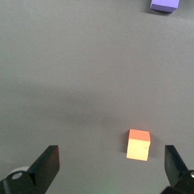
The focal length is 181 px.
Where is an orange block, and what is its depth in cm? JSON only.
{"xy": [138, 145], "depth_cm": 50.2}
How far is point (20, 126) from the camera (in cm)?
58.7
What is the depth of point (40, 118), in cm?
57.5
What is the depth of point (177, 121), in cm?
54.1
